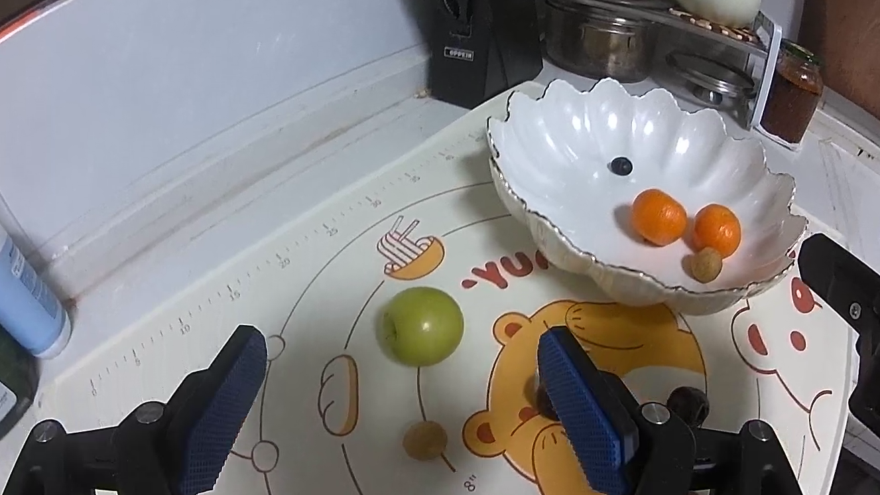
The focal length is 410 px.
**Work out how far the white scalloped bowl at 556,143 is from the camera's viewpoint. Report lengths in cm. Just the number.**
37.2

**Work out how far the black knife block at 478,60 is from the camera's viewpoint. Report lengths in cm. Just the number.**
45.1

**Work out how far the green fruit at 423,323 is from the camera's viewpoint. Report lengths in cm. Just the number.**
22.1

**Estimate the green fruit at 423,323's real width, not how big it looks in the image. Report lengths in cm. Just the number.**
4.7

